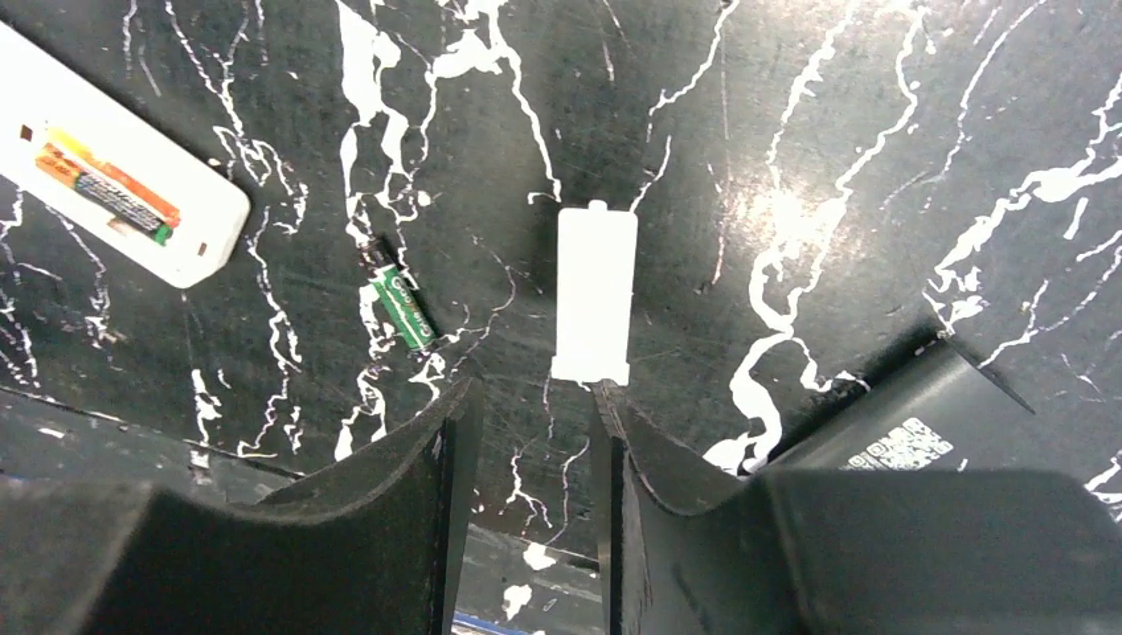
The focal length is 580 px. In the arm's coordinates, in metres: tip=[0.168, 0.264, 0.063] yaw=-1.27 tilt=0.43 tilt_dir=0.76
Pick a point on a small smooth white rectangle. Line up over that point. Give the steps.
Small smooth white rectangle: at (594, 294)
Where the gripper would land: (565, 307)
Error right in the picture ≈ 0.010 m
Error up in the picture ≈ 0.005 m
Picture right, in the arm's axes = (cos(yaw), sin(yaw)) = (cos(-1.27), sin(-1.27)) = (0.296, -0.955)
Picture up, in the arm's axes = (-sin(yaw), cos(yaw)) = (0.955, 0.296)
Move = error right × picture right + error up × picture up = 0.010 × (0.296, -0.955) + 0.005 × (0.955, 0.296) = (0.008, -0.008) m
Target = tip + move = (0.168, 0.264) + (0.008, -0.008) = (0.176, 0.256) m
Distance to move = √(0.008² + (-0.008)²) = 0.011 m
Already lined up (within 0.02 m)? 0.011 < 0.02, so yes
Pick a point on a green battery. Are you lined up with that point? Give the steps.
Green battery: at (401, 307)
Where the gripper would land: (565, 307)
Error right in the picture ≈ -0.055 m
Error up in the picture ≈ -0.002 m
Picture right, in the arm's axes = (cos(yaw), sin(yaw)) = (cos(-1.27), sin(-1.27)) = (0.296, -0.955)
Picture up, in the arm's axes = (-sin(yaw), cos(yaw)) = (0.955, 0.296)
Move = error right × picture right + error up × picture up = -0.055 × (0.296, -0.955) + (-0.002) × (0.955, 0.296) = (-0.018, 0.052) m
Target = tip + move = (0.168, 0.264) + (-0.018, 0.052) = (0.150, 0.316) m
Distance to move = √((-0.018)² + 0.052²) = 0.055 m
Lined up (within 0.02 m)? 0.055 ≥ 0.02, so no
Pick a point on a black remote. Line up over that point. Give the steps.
Black remote: at (913, 423)
Where the gripper would land: (565, 307)
Error right in the picture ≈ 0.112 m
Error up in the picture ≈ -0.026 m
Picture right, in the arm's axes = (cos(yaw), sin(yaw)) = (cos(-1.27), sin(-1.27)) = (0.296, -0.955)
Picture up, in the arm's axes = (-sin(yaw), cos(yaw)) = (0.955, 0.296)
Move = error right × picture right + error up × picture up = 0.112 × (0.296, -0.955) + (-0.026) × (0.955, 0.296) = (0.008, -0.115) m
Target = tip + move = (0.168, 0.264) + (0.008, -0.115) = (0.176, 0.149) m
Distance to move = √(0.008² + (-0.115)²) = 0.115 m
Already lined up (within 0.02 m)? 0.115 ≥ 0.02, so no
